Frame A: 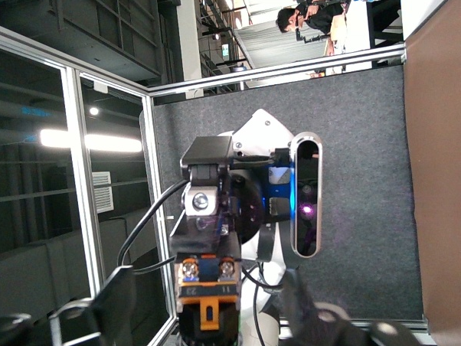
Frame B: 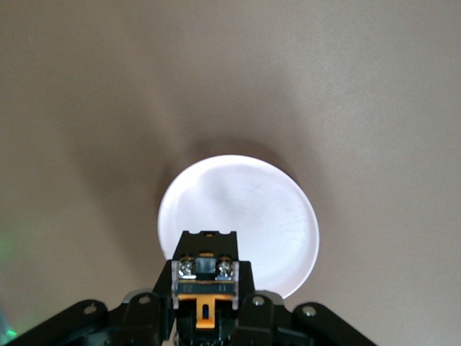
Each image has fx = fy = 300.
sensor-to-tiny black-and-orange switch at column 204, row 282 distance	129 mm
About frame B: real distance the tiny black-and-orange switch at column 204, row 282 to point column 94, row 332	45 mm
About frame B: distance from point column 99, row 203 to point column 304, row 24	324 mm
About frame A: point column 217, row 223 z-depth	165 mm
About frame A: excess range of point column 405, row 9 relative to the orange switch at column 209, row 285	987 mm
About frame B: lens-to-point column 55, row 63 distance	362 mm
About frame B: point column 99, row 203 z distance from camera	389 mm
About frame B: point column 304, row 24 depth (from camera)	292 mm
